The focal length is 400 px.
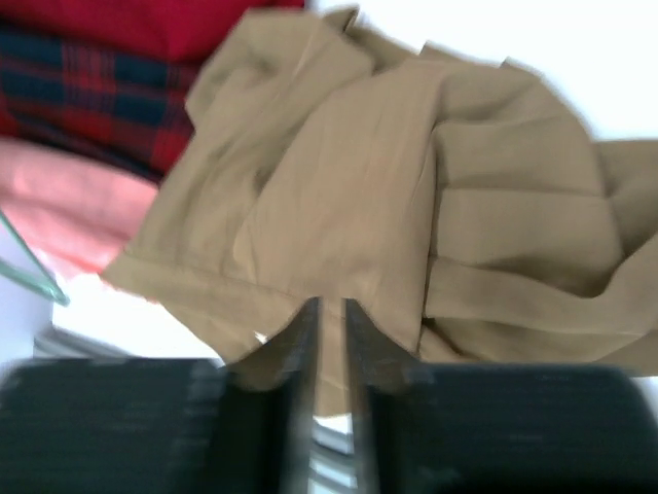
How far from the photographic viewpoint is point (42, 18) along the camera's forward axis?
31.9 centimetres

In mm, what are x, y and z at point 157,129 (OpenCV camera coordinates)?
(-168, -135, 399)

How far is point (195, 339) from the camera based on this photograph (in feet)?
1.639

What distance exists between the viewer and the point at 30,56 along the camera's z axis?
0.318 meters

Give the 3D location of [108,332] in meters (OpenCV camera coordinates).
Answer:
(-0.342, 0.104, 0.635)

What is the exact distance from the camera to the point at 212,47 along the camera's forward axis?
382 millimetres

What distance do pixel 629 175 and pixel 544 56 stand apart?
0.344 ft

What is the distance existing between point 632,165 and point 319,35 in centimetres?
24.2

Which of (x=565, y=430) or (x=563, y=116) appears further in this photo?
(x=563, y=116)

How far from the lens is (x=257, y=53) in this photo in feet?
1.083

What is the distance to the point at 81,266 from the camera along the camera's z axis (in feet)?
1.462

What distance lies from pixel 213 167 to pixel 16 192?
202 millimetres

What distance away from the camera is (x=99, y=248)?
1.422ft

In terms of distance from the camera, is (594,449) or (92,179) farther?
(92,179)

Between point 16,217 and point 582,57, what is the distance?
49.8 centimetres

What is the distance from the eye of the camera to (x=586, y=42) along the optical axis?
10.65 inches

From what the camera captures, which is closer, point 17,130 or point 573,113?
point 573,113

